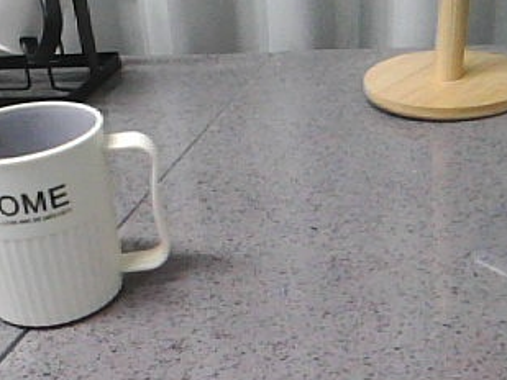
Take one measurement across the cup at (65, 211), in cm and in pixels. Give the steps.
True span ~ 11.6 cm
Endpoints: (30, 104), (99, 310)
Apparent span = sqrt((99 - 30)**2 + (310 - 104)**2) = 217 px
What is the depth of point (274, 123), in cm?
63.2
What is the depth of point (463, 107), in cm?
58.6
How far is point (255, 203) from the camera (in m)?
0.520
